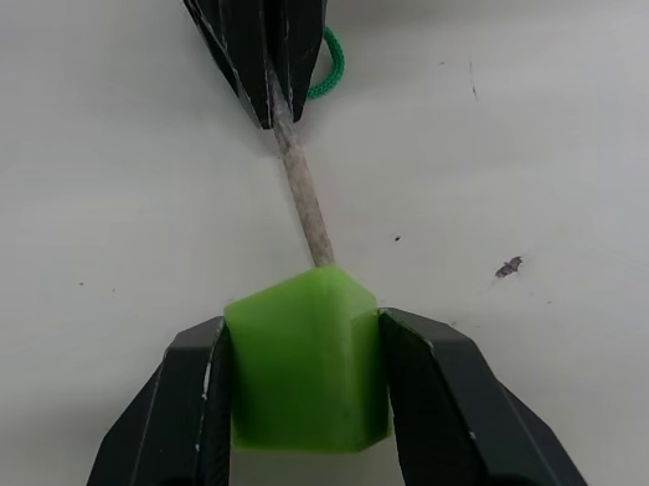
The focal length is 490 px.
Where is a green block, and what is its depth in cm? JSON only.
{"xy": [304, 361], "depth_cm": 8.3}
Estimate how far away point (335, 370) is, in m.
0.081
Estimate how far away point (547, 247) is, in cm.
10.8
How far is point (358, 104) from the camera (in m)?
0.115
